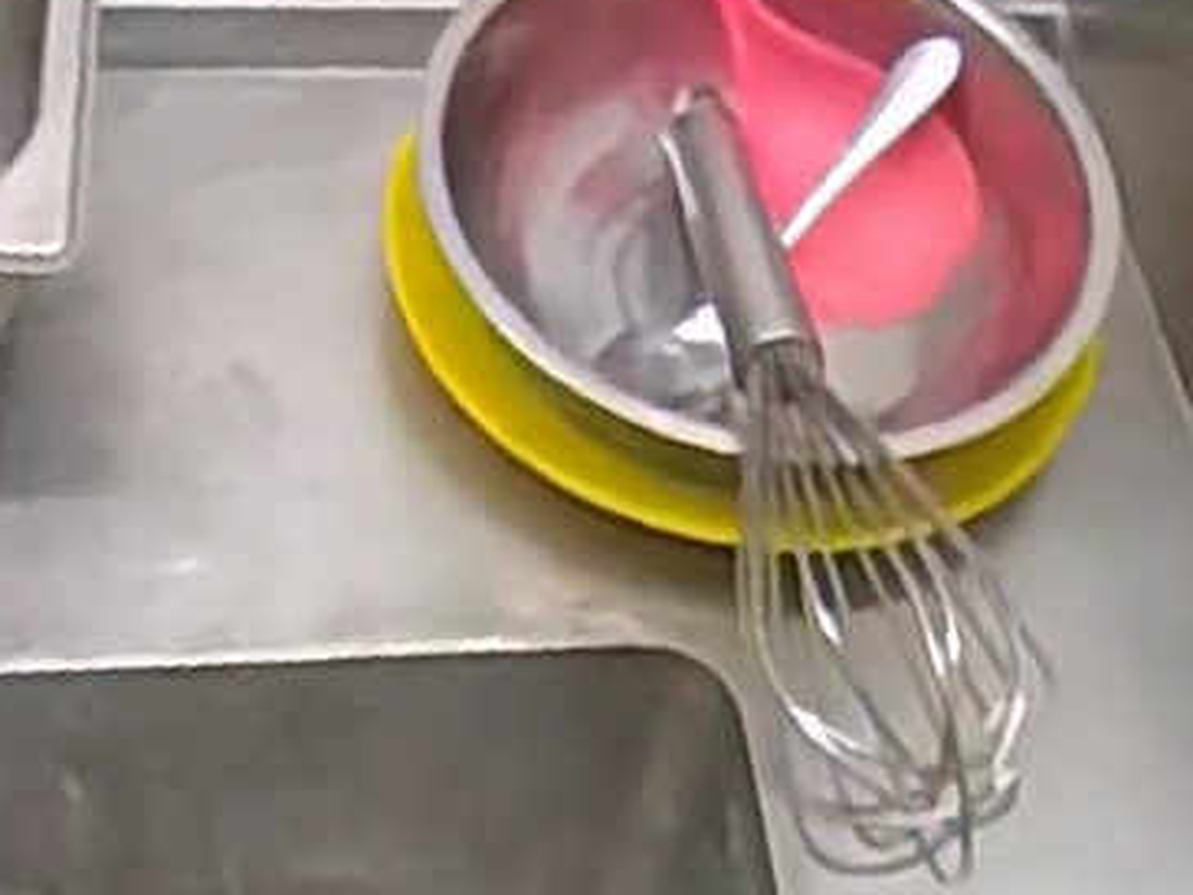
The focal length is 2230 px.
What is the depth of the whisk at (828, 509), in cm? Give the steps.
Endpoints: (714, 94), (917, 870)
True size ~ 21.3 cm
Size in pixels = sqrt((917 - 714)**2 + (870 - 94)**2) = 802 px
Distance from the camera = focal length * true size / size in pixels = 2230 * 21.3 / 802 = 59.2 cm
